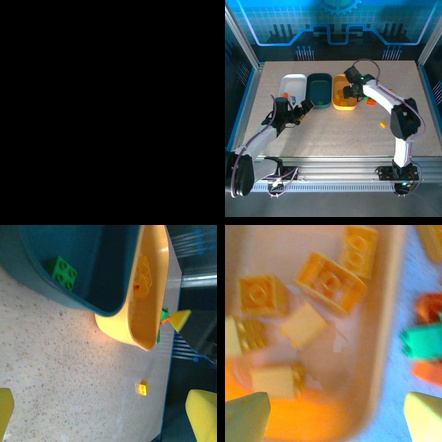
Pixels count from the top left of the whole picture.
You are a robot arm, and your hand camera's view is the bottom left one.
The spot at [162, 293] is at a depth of 376 millimeters.
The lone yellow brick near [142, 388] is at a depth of 487 millimeters.
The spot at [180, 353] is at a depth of 808 millimeters.
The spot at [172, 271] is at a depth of 686 millimeters.
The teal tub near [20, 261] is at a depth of 124 millimeters.
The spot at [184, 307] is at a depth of 851 millimeters.
